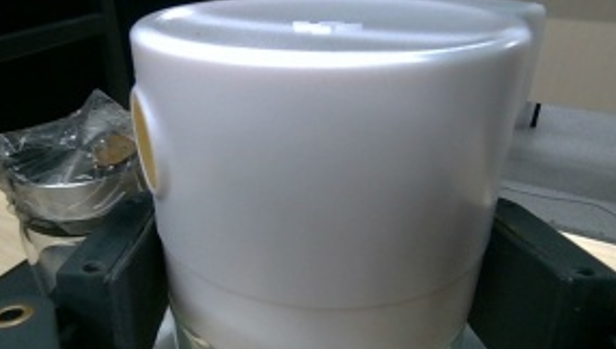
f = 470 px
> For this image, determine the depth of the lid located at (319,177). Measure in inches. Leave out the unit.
1.9
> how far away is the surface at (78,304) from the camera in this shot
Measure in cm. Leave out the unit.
6.3
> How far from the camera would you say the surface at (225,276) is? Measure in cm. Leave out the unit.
5.7
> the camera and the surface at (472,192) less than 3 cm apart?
No
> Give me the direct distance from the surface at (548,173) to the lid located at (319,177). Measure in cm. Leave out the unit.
190.2
